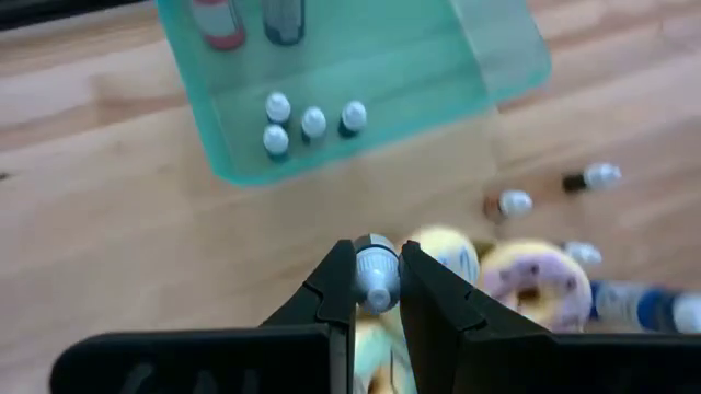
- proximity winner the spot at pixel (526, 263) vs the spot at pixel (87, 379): spot at pixel (87, 379)
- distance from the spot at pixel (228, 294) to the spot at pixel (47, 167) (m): 0.16
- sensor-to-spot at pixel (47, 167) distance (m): 0.26
